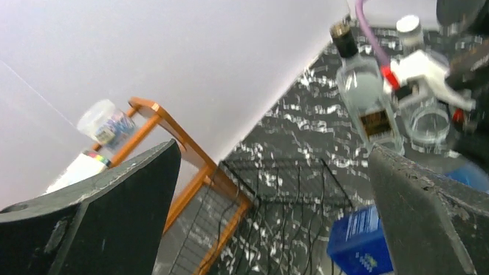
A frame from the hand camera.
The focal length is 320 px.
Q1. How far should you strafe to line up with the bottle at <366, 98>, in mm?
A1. 140 mm to the right

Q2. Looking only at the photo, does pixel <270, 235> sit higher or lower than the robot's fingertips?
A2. lower

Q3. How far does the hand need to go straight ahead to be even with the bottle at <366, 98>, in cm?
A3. 24.8 cm

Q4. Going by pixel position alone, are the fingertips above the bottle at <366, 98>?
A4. no

